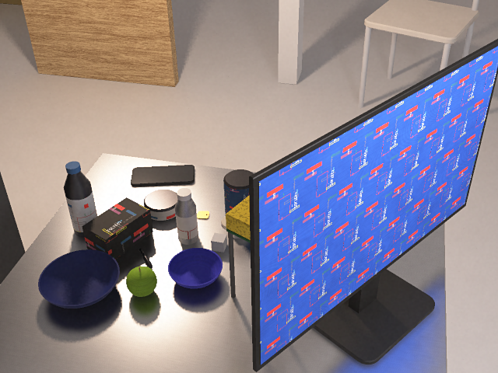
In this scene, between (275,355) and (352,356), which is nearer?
(275,355)

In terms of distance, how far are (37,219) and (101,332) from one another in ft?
4.759

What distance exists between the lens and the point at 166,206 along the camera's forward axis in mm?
1414

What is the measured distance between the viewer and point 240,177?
1371 mm

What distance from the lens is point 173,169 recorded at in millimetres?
1578

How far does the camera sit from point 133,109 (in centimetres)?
319.8

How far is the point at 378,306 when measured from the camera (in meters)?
1.192

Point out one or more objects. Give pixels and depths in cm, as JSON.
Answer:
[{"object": "monitor", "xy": [363, 214], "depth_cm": 99.4}, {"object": "box", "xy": [118, 228], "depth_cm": 130.8}]

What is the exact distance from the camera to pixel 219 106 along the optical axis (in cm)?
321.6

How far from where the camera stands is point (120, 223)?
4.330ft

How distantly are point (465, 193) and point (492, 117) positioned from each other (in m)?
1.990

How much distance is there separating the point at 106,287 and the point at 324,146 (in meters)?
0.625

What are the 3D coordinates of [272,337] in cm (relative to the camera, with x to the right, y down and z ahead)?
(3.7, 23.4, 96.1)

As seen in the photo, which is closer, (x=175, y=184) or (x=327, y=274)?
(x=327, y=274)

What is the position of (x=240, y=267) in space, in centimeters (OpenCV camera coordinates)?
(-1.9, 17.0, 129.8)

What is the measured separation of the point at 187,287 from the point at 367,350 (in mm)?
364

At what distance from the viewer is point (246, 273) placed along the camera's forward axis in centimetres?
128.5

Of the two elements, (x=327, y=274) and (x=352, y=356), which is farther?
(x=352, y=356)
